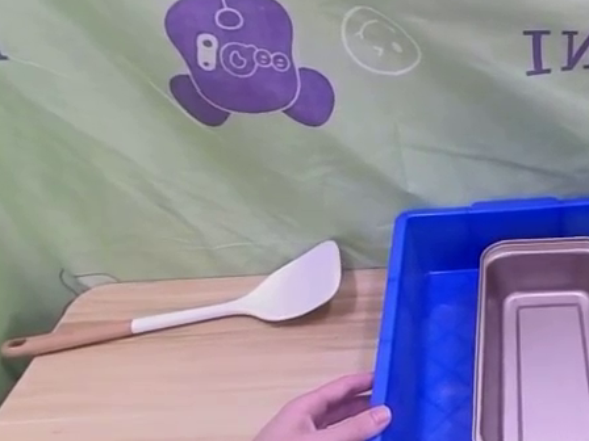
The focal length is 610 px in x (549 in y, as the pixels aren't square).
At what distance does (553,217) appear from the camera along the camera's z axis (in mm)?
578

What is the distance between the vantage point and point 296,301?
0.679 metres

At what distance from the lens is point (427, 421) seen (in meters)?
0.531

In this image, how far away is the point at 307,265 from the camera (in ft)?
2.289

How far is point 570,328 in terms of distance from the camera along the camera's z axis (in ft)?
1.764

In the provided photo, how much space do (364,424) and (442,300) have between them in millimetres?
231

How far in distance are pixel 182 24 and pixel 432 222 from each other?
11.57 inches

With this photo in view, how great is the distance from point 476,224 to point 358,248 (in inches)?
5.73

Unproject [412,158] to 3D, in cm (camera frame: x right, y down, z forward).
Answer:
(11.0, -6.8, 60.0)

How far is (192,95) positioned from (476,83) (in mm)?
247

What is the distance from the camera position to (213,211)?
70.3 centimetres

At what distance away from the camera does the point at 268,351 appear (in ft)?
2.149

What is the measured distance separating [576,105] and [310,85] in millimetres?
241

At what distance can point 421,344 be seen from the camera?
1.980ft

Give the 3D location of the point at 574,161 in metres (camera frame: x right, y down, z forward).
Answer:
(0.263, -0.066, 0.554)

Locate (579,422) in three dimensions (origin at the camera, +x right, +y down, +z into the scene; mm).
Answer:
(226, 188, 465)

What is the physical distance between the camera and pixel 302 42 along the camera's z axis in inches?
22.10
